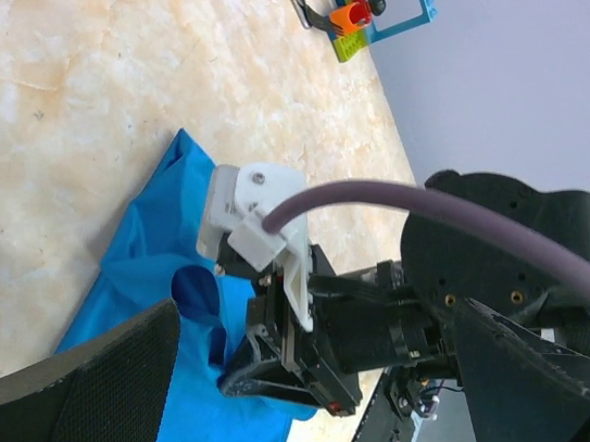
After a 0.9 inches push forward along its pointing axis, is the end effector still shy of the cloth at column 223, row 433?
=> Yep
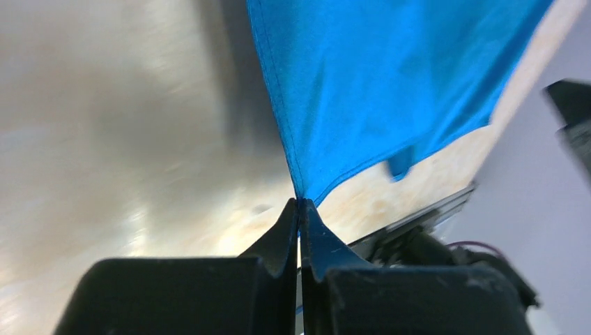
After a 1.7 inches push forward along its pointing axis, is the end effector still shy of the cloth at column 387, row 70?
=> Yep
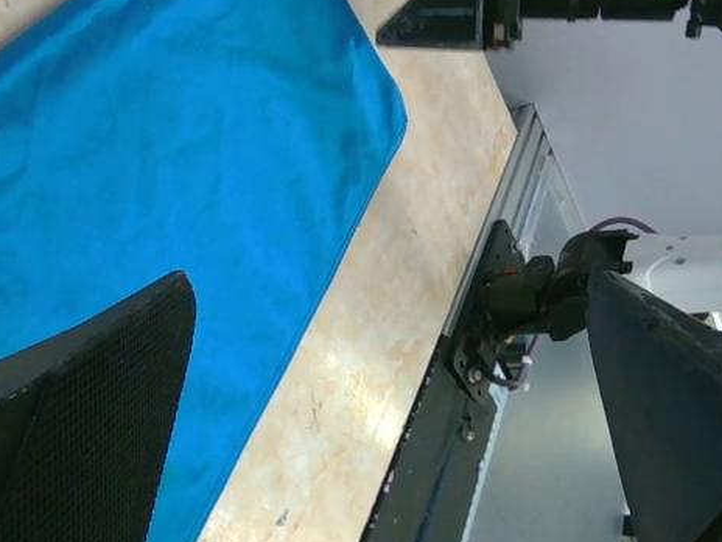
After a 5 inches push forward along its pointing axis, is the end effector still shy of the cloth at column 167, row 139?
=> Yep
